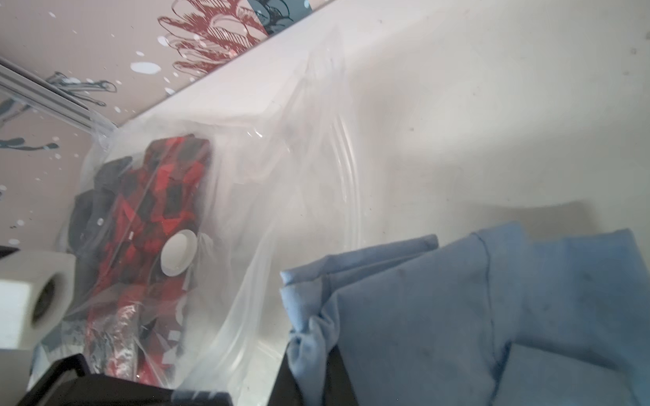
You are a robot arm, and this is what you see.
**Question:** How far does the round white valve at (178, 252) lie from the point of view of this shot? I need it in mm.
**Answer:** 314 millimeters.

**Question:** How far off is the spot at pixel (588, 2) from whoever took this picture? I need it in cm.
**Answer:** 21.0 centimeters.

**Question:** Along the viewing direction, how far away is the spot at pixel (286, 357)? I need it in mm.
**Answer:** 84 millimeters.

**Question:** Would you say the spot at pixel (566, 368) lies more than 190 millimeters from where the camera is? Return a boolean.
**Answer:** False

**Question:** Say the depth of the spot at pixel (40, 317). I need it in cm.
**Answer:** 9.7 centimeters.

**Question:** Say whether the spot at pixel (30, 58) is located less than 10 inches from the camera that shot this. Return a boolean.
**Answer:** False

